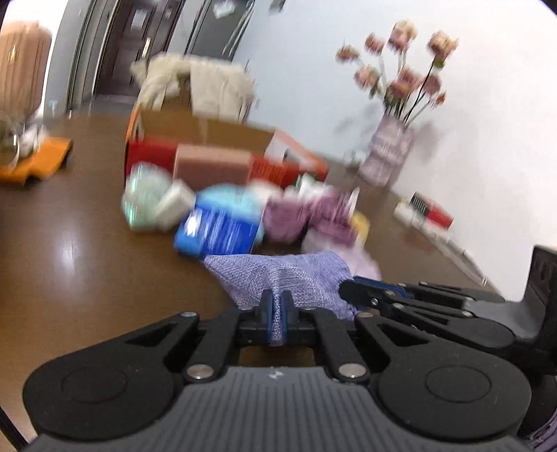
Depth to the surface at <335, 49>, please. Answer: 110.1 cm.
Depth to the surface at <147, 272>, please. Answer: 21.8 cm.
Depth to the surface at <225, 32>, please. Answer: 224.7 cm.
Depth to the surface at <355, 100>, please. Answer: 101.3 cm.
Depth to the surface at <236, 442>, please. Answer: 3.6 cm.
Depth to the surface at <250, 358>, please. Answer: 18.9 cm.
What's the straight distance from the surface at <335, 49> over to the surface at <236, 442>? Answer: 149.2 cm.
Depth estimate for the surface at <299, 66>, please. Answer: 138.7 cm.
